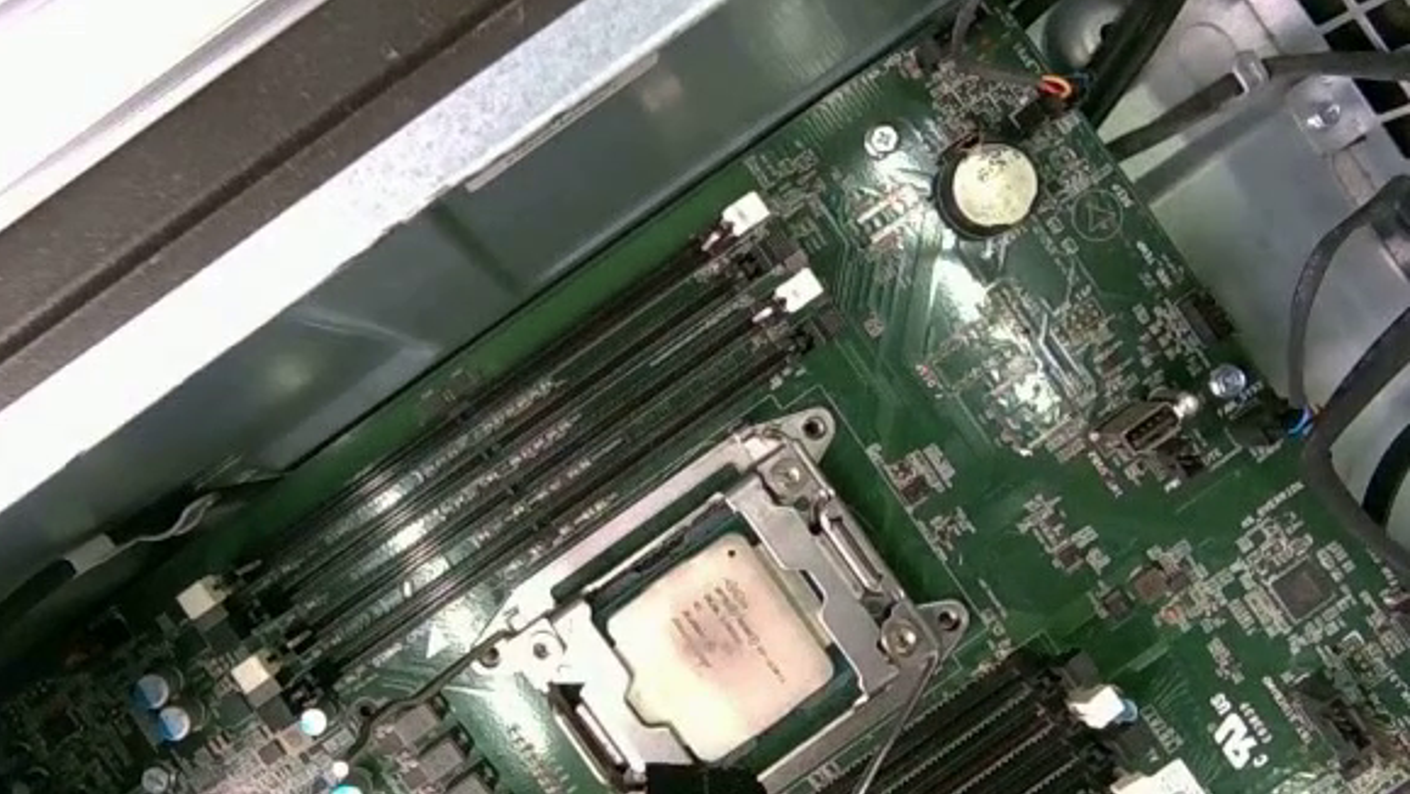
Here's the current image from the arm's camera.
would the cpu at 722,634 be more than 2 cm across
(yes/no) Yes.
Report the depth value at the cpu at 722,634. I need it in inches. 8.7 in.
